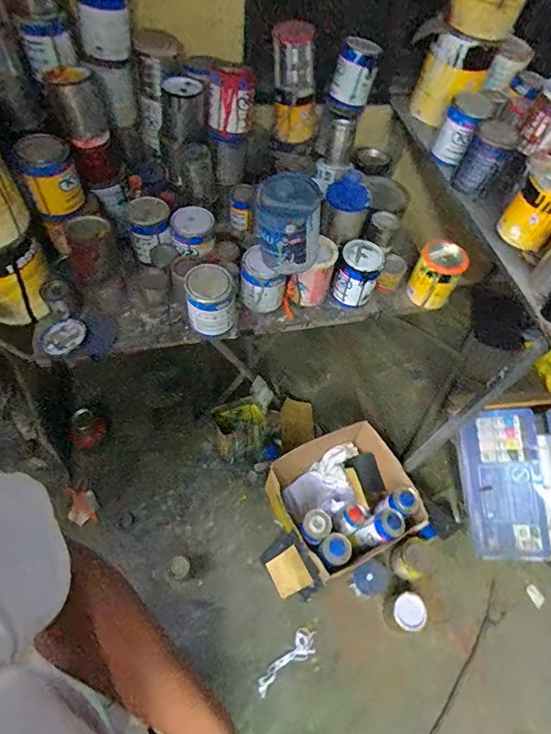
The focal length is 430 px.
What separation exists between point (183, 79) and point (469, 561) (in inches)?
62.70

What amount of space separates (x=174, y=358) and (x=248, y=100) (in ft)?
2.69

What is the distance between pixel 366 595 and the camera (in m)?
1.37

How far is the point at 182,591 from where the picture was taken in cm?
137.6

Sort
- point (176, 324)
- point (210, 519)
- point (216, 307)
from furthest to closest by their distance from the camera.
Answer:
point (210, 519) → point (176, 324) → point (216, 307)

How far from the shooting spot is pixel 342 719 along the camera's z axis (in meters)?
1.26

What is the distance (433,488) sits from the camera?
1.61 metres

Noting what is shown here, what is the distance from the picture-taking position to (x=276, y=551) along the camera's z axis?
1.45 m

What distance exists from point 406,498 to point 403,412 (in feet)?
1.76

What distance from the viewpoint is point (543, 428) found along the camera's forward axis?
4.248 feet

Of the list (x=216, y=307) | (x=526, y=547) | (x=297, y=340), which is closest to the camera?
(x=216, y=307)

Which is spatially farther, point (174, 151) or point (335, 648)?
point (335, 648)

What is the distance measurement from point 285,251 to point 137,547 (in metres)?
1.10

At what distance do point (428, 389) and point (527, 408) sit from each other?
1.918 ft

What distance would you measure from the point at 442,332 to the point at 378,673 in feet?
4.71

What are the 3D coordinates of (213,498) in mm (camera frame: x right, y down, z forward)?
(-217, 461, 1533)

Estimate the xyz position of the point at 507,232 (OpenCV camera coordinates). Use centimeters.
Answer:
(51.1, -29.7, 94.2)

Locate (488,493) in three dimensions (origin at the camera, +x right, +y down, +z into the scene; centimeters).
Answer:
(66.3, 39.4, 134.8)

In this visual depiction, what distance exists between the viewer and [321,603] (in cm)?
137.5

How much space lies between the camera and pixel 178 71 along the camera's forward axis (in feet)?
3.43

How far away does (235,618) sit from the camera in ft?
4.44

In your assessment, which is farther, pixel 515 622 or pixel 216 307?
pixel 515 622
